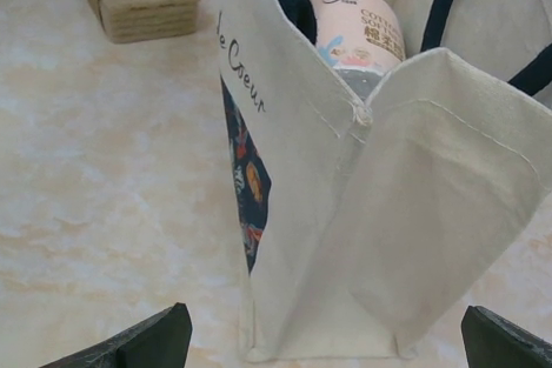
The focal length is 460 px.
[request] Quick one: lateral offset from the jaws to the cloth tote bag at (380, 202)?
[reply] 1.2 in right
[request] What forward advance puts the fingertips level with the cloth tote bag at (380, 202)?
[reply] 4.6 in
